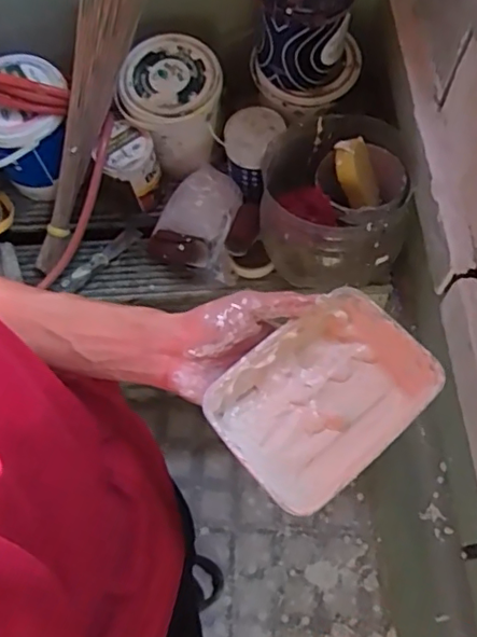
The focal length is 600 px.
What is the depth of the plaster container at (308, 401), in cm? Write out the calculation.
Edge pixels: (245, 469), (404, 328)
Real span ≈ 16.2 cm
Span in the image = sqrt((404 - 245)^2 + (469 - 328)^2) = 213 px
Depth = focal length * real span / span in the image = 600 * 16.2 / 213 = 45.6 cm
